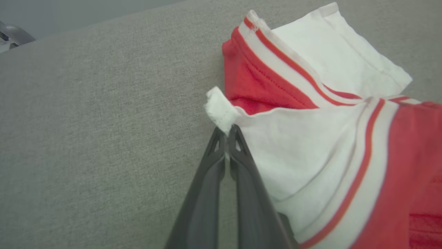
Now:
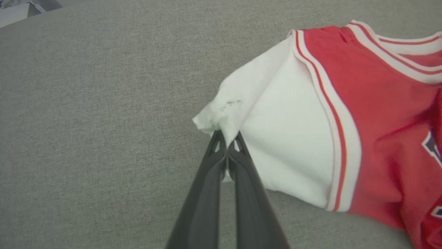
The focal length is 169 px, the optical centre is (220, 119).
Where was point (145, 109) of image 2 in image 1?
[91, 135]
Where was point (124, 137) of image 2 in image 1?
[67, 167]
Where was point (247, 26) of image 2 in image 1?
[201, 42]
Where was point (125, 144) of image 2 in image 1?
[68, 175]
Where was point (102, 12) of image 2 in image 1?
[61, 43]
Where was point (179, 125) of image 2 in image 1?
[126, 149]
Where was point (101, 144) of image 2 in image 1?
[43, 177]
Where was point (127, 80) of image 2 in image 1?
[75, 107]
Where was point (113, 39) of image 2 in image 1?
[66, 68]
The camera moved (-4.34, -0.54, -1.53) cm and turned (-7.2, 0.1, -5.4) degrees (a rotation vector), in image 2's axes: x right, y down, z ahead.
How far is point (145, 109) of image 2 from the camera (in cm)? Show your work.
In image 1: (91, 135)
Lens distortion: small
With the camera's turn undone = (91, 135) rotated by (7.2, -0.1, 5.4) degrees = (91, 102)
Parallax in x = 91 - 145 = -54 px
Pixels from centre = 91 - 220 = -129 px
Depth = (focal length * move right - pixels from centre * move ahead) / parallax = (169 * (-4.34) - (-129) * (-1.53)) / (-54) = (-733.46 - 197.37) / (-54) = -930.83 / (-54) = 17.2 cm
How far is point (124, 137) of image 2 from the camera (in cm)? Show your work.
In image 1: (67, 167)
Lens distortion: too large to triangulate
Estimated depth ≈ 15.9 cm
